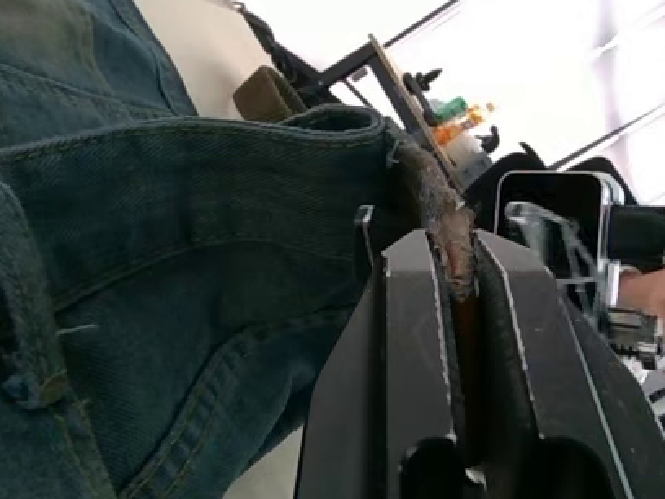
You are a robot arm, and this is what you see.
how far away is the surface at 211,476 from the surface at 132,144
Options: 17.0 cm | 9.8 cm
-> 9.8 cm
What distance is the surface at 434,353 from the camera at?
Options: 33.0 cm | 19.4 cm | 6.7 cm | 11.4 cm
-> 6.7 cm
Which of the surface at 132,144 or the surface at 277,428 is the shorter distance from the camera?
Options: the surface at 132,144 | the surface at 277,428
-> the surface at 132,144
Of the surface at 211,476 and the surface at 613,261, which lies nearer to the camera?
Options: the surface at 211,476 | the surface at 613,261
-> the surface at 211,476
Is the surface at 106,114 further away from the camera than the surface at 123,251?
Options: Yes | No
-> Yes
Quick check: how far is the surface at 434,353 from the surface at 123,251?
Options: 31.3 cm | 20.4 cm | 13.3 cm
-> 13.3 cm
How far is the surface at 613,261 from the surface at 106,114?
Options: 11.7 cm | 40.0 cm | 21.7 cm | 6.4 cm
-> 21.7 cm
